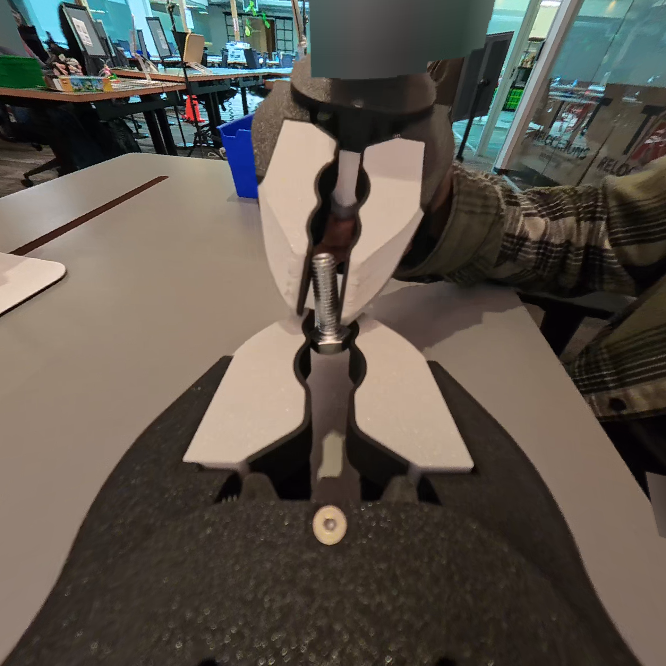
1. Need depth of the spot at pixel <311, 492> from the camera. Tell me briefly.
About 165 millimeters.
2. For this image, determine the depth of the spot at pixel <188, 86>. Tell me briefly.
Roughly 2418 millimeters.
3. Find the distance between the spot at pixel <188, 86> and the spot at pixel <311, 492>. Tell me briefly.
Close to 3405 millimeters.
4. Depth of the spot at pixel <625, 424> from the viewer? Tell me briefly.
Maybe 254 millimeters.
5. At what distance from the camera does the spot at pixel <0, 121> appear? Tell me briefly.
About 2024 millimeters.
